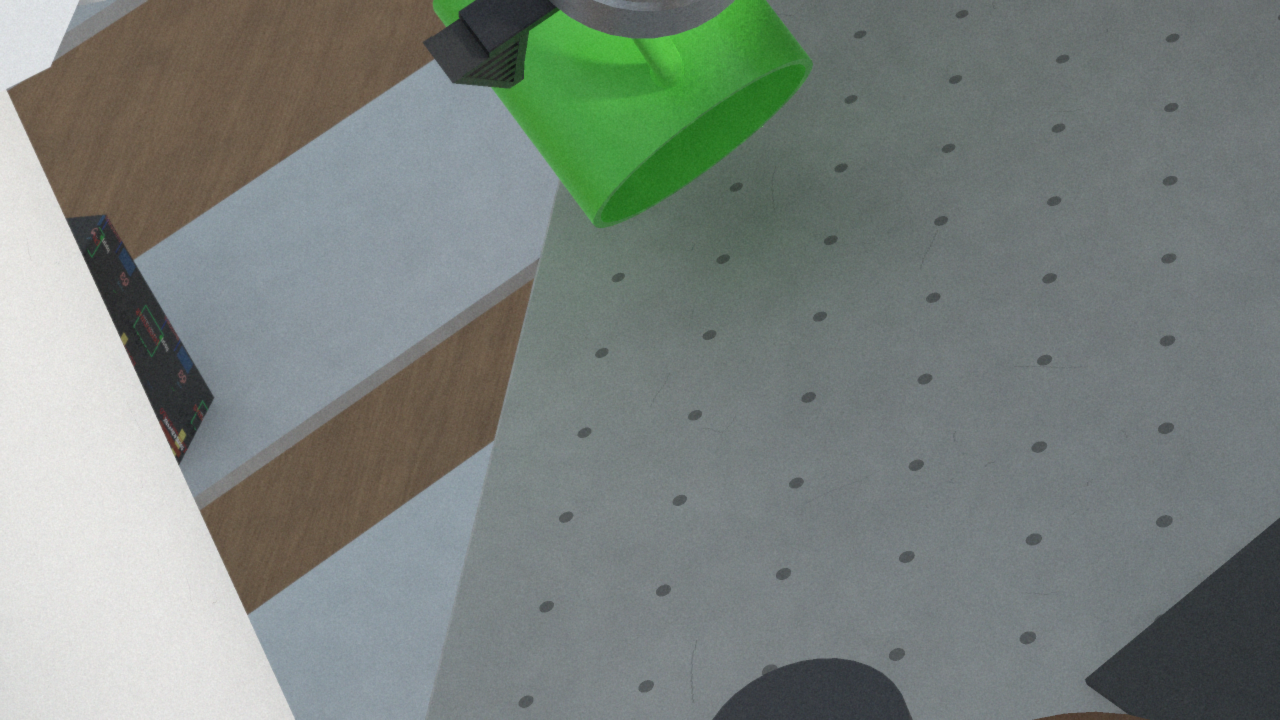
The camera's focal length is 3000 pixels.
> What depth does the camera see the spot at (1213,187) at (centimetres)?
95.1 centimeters
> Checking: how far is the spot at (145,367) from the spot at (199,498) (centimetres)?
8.2 centimeters
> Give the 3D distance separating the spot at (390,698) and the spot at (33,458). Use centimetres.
151.8 centimeters
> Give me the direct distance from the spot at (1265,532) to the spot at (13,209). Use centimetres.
44.9 centimeters
